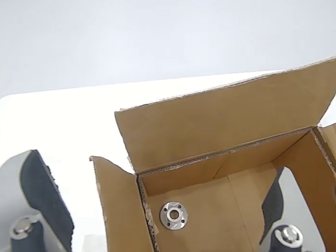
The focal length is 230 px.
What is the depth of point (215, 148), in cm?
34.9
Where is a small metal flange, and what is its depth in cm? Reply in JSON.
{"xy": [172, 215], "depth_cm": 47.4}
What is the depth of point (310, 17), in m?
1.542
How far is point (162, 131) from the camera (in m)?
0.289
